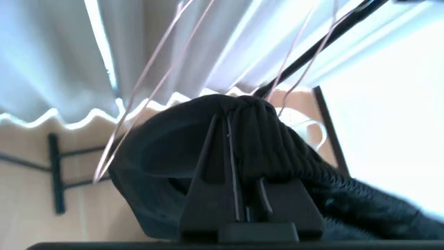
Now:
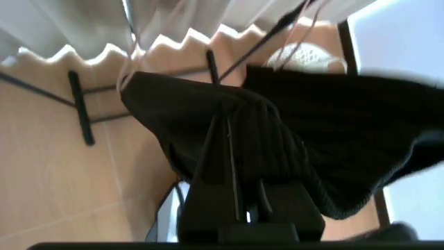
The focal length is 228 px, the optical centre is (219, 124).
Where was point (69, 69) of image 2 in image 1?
[49, 133]
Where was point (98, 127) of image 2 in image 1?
[73, 192]
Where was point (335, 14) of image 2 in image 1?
[311, 80]
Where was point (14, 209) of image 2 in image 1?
out of view
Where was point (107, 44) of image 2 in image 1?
[93, 109]
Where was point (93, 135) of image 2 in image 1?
[65, 202]
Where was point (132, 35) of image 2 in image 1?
[117, 100]
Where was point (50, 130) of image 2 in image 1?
[17, 198]
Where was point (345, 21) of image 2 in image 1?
[318, 86]
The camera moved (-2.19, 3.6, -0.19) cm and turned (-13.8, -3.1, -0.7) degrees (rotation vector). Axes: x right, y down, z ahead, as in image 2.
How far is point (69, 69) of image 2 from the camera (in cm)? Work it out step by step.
Same point in image 1: (49, 133)
Lens distortion: small
Without the rotation = (49, 133) rotated by (13.8, 3.1, 0.7) degrees = (65, 76)
Parallax in y = 76 − 69 = 7 px, too small to triangulate
Estimated depth ≈ 115.7 cm
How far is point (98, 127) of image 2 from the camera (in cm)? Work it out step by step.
Same point in image 1: (73, 192)
Lens distortion: small
Without the rotation = (73, 192) rotated by (13.8, 3.1, 0.7) degrees = (95, 132)
Parallax in y = 132 − 127 = 5 px, too small to triangulate
Estimated depth ≈ 118.2 cm
